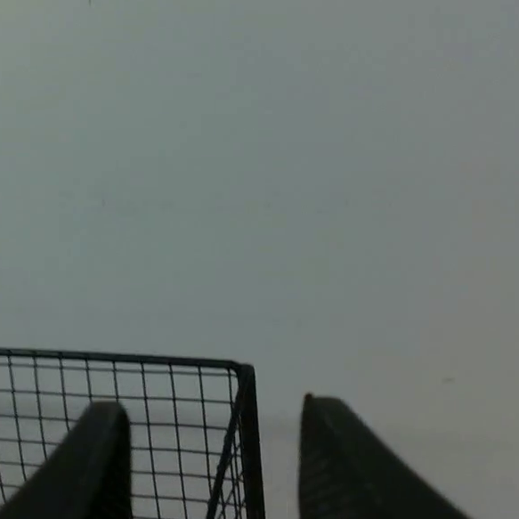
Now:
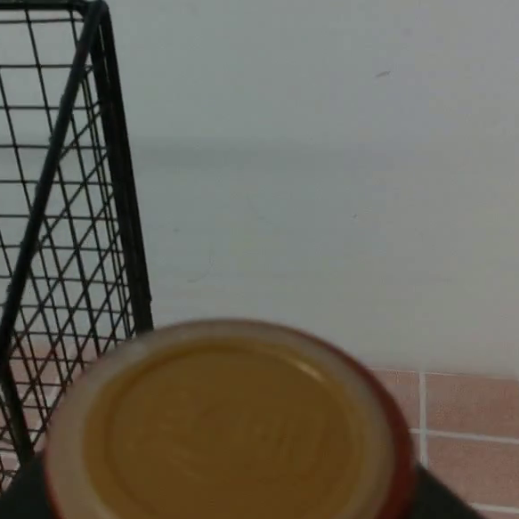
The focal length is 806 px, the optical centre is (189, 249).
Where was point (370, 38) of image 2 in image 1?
[431, 339]
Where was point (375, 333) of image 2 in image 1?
out of view
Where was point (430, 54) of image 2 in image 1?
[479, 353]
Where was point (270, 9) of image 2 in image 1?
[352, 316]
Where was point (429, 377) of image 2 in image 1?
out of view
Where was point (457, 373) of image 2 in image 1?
out of view
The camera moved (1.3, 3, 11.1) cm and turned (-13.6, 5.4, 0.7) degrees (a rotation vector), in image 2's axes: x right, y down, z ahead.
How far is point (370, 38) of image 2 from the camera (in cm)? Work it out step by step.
In image 1: (431, 339)
Lens distortion: small
Corrected for the turn = (431, 339) rotated by (13.6, -5.4, -0.7) degrees = (350, 144)
Parallax in y = 144 - 38 = 106 px
Pixels from centre = 144 - 249 = -105 px
Depth = (focal length × move down - pixels from centre × move ahead) / parallax = (806 × 3 - (-105) × 11.1) / 106 = (2418 - (-1165.5)) / 106 = 3583.5 / 106 = 33.8 cm
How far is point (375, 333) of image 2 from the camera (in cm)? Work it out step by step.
In image 1: out of view, so can't triangulate
Depth ≈ 43.8 cm
